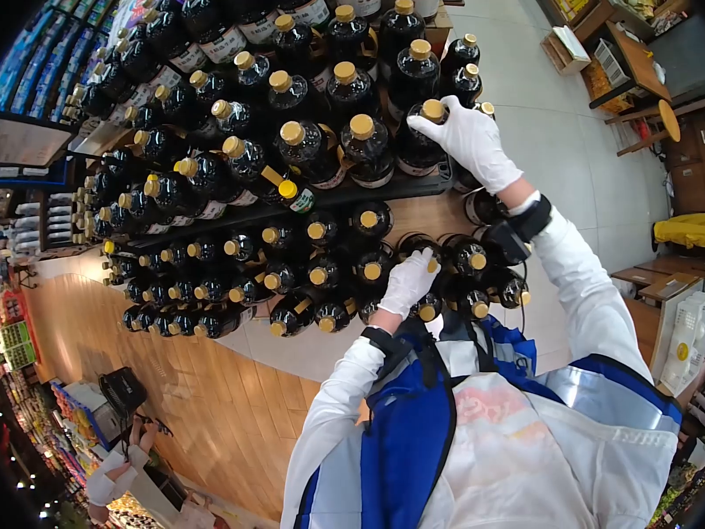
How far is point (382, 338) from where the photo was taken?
0.46 meters

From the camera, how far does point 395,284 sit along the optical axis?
0.52 meters

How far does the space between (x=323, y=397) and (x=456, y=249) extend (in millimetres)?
440

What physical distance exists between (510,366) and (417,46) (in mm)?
572

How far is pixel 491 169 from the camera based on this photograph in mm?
297

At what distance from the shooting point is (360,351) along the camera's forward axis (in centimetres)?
44.6

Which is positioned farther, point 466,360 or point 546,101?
point 546,101

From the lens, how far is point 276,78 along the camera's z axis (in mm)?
364

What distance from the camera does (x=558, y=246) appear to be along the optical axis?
0.884 ft

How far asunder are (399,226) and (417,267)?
13.18 inches

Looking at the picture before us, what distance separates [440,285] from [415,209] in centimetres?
24.8

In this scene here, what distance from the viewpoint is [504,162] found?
29.0 centimetres

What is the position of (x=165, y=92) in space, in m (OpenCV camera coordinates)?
(-0.427, -0.379, 0.404)

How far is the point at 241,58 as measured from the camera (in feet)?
1.20

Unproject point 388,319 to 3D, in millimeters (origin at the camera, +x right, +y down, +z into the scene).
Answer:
(65, 100, 480)

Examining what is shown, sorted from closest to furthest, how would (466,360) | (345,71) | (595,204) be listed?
(345,71), (466,360), (595,204)

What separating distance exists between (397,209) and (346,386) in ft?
1.90

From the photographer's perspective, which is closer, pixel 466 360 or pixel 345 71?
pixel 345 71

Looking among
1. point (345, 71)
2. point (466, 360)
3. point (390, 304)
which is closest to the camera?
point (345, 71)

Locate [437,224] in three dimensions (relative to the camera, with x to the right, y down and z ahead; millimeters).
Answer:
(262, -124, 798)

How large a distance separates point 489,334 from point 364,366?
0.25m

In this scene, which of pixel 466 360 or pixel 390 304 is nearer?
pixel 466 360

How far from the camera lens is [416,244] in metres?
0.62
